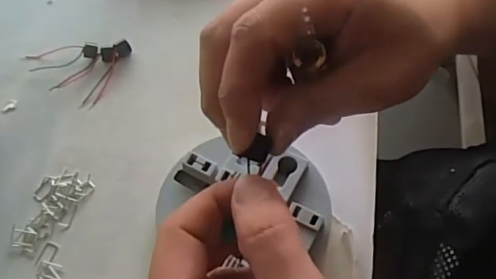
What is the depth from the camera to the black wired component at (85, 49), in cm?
36.7
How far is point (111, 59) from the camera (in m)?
0.356
